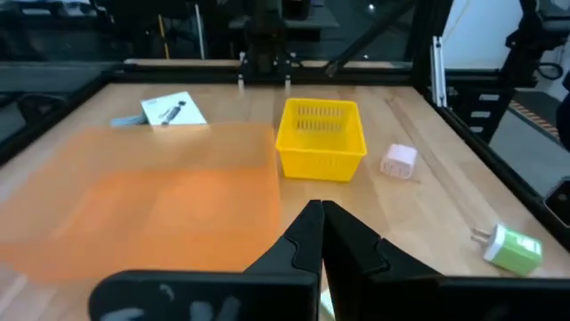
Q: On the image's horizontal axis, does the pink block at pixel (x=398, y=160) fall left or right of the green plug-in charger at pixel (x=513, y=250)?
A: left
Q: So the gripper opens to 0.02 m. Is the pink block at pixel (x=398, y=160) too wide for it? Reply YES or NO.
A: YES
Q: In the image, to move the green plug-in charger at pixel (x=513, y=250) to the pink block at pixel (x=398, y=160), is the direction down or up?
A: up
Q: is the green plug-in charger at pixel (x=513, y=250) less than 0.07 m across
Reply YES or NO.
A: YES
